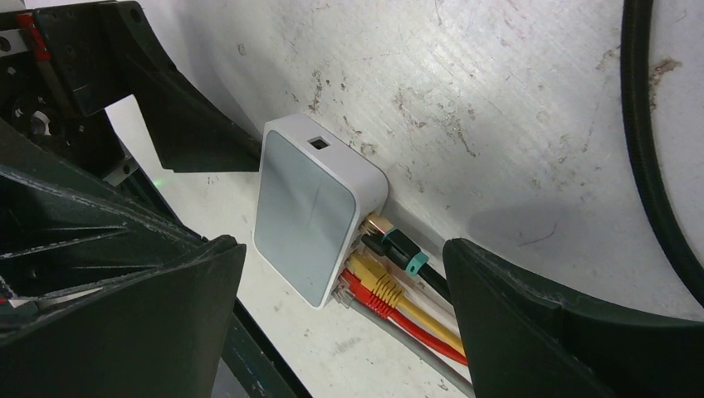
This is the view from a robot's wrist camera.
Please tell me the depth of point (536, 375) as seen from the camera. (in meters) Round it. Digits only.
0.08
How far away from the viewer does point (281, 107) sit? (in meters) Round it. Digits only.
0.21
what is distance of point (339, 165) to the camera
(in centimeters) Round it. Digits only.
17
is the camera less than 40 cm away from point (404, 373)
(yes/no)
yes
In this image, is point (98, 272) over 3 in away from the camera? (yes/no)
yes
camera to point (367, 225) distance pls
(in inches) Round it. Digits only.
7
